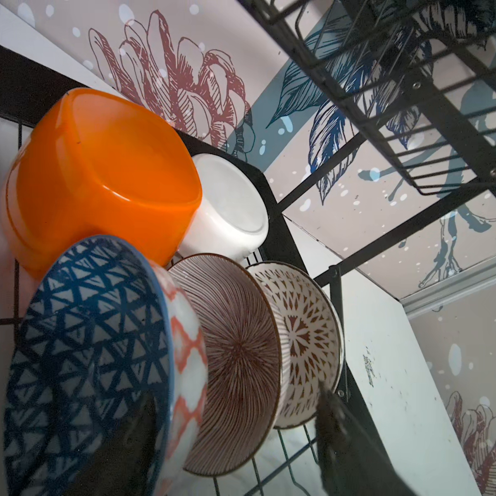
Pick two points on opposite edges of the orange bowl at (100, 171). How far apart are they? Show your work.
Real size ≈ 11.8 cm
Edges: (4, 191), (195, 167)
Size in the image = sqrt((195 - 4)^2 + (191 - 167)^2) = 193 px
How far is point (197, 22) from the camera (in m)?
0.35
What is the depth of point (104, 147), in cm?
14.8
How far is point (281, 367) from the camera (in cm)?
13.5
